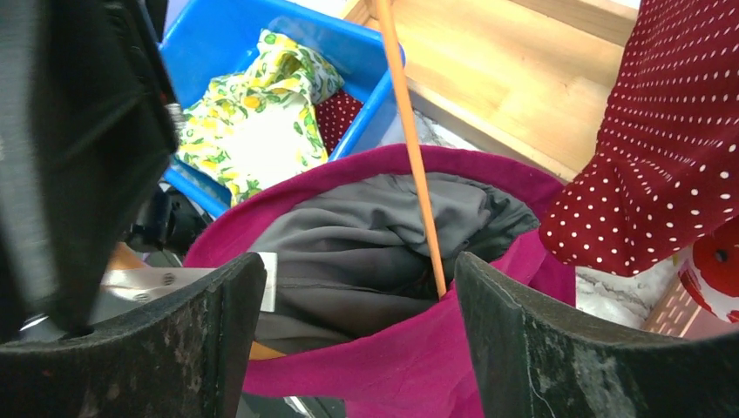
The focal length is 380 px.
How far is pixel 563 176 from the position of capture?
0.44 m

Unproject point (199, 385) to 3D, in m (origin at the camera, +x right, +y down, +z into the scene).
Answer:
(-0.043, 0.043, 0.093)

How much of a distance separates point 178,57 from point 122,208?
0.61 metres

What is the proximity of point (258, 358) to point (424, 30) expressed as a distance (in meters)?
0.58

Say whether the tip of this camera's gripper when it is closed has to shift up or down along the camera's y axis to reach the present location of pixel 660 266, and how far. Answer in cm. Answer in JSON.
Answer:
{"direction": "down", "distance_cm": 4.6}

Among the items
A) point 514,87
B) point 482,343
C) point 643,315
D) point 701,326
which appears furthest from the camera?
point 514,87

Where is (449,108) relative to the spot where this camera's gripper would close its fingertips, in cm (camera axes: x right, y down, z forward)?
(10.9, -15.6, 35.6)

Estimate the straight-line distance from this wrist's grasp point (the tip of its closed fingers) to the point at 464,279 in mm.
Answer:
42

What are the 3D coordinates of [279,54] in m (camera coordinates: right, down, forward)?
(-0.117, -0.199, 0.478)

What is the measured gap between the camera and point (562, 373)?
0.06m

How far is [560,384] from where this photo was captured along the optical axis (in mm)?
64

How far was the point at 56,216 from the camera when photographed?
0.07 metres

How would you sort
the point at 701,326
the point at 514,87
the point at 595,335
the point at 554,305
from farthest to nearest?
the point at 514,87 > the point at 701,326 > the point at 554,305 > the point at 595,335

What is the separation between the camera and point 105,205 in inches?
3.98

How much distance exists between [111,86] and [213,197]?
0.40 m

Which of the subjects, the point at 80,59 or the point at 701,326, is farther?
the point at 701,326

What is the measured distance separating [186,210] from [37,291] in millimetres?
605

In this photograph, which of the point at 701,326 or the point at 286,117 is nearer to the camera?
the point at 701,326

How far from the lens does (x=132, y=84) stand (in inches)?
4.62

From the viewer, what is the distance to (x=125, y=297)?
11.8 cm

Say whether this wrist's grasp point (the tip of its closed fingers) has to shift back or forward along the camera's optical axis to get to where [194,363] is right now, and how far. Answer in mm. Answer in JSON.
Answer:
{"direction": "back", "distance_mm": 58}

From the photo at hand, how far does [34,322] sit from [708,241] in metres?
0.34

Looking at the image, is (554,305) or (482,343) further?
(482,343)

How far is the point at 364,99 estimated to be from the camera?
601 millimetres

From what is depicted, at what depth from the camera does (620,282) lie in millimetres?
442

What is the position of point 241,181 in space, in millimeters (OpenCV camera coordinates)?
(-161, -37, 469)

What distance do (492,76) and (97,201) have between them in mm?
553
